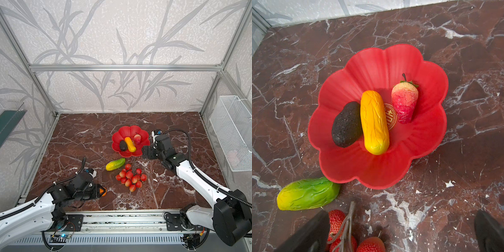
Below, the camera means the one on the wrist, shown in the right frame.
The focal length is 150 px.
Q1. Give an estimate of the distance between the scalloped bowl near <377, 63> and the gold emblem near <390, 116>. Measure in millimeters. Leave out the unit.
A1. 107

